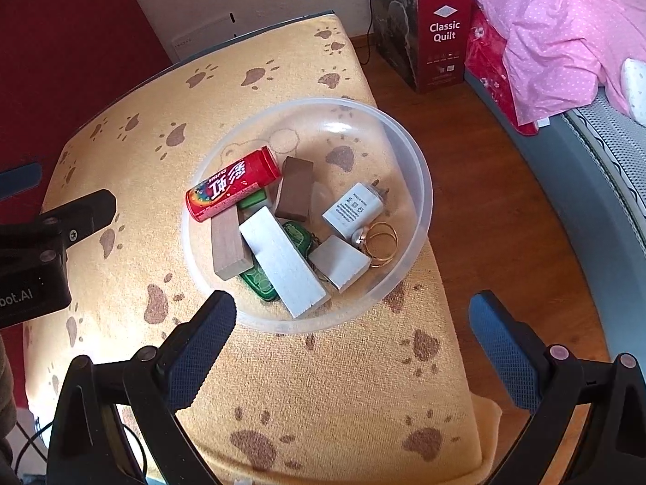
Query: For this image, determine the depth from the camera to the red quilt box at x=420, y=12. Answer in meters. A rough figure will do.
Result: 0.92 m.
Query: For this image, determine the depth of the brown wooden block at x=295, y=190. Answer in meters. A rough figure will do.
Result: 0.24 m.
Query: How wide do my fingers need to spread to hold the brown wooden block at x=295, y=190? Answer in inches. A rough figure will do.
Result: 1 in.
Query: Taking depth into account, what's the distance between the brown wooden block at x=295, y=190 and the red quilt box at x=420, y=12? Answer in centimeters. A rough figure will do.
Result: 108 cm.
